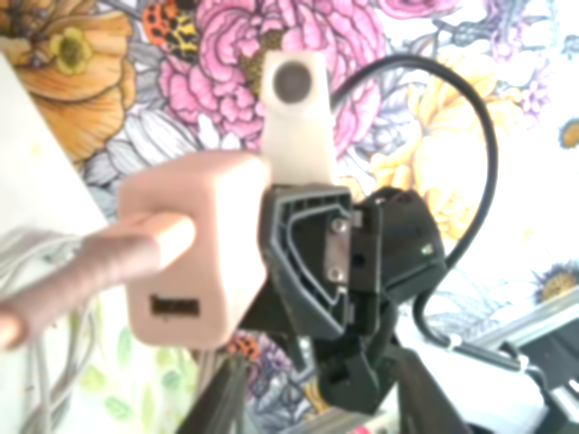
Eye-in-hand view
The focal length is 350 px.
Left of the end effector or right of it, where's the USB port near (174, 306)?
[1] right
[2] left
[2] left
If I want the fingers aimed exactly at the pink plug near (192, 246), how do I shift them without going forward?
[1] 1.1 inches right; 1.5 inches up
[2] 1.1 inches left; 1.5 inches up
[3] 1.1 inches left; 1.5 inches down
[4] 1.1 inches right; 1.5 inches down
[2] 1.1 inches left; 1.5 inches up
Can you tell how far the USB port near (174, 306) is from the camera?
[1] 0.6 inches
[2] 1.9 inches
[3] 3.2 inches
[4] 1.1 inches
[3] 3.2 inches
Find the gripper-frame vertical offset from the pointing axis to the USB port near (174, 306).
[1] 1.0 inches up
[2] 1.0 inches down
[1] 1.0 inches up
